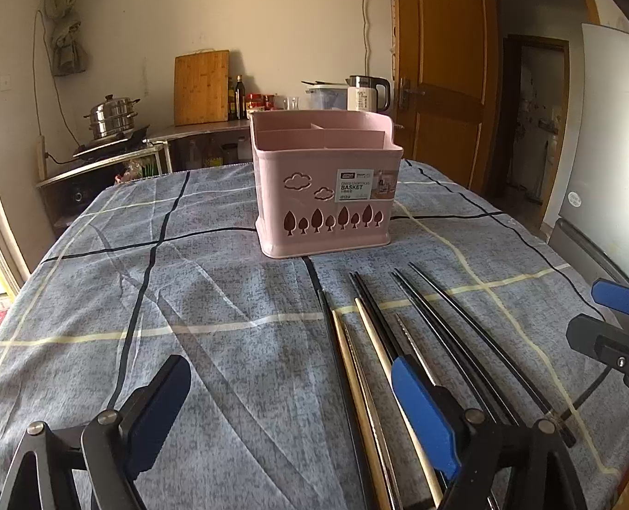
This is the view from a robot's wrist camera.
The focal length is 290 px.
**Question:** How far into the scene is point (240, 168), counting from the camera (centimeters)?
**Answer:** 55.7cm

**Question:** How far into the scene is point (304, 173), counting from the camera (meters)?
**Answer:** 0.253m

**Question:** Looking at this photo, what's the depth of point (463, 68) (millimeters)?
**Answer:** 1232mm

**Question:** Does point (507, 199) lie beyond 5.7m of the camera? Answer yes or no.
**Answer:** no

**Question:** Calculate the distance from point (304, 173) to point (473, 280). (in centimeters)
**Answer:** 20.2cm

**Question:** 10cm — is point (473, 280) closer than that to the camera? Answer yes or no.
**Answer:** no

